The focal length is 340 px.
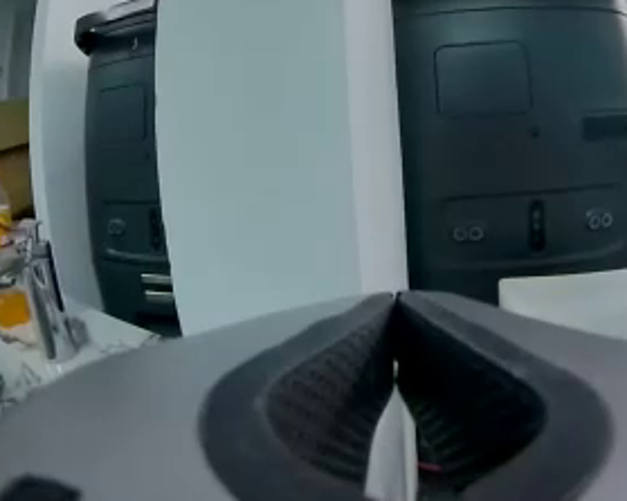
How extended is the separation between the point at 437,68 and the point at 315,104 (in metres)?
0.323

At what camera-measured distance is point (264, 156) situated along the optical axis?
284mm

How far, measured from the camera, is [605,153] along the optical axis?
41.0 cm

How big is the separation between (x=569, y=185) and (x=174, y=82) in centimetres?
56.9

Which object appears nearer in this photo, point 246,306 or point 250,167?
point 250,167

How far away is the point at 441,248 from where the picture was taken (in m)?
0.542

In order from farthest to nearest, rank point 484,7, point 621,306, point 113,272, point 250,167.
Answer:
1. point 113,272
2. point 484,7
3. point 621,306
4. point 250,167

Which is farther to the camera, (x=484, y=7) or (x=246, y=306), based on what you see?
(x=484, y=7)

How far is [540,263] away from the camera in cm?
49.7

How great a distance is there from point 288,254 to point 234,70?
168mm

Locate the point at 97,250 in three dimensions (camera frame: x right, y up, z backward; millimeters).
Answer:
(-529, -28, -826)

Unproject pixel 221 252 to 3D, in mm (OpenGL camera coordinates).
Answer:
(-87, -4, -334)

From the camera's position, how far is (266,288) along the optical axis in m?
0.327

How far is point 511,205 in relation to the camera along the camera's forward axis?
18.95 inches

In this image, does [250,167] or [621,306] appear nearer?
[250,167]

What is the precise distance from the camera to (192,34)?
0.905 ft

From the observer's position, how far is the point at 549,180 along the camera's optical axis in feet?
1.473

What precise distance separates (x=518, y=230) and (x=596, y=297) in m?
0.170

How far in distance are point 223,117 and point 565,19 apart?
542 mm

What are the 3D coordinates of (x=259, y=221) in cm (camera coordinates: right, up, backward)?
(-4.7, 2.4, -30.6)

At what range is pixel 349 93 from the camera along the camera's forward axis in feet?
0.789

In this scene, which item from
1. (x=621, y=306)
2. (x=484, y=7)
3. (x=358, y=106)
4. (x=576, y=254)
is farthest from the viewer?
(x=576, y=254)

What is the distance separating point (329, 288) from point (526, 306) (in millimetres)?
272
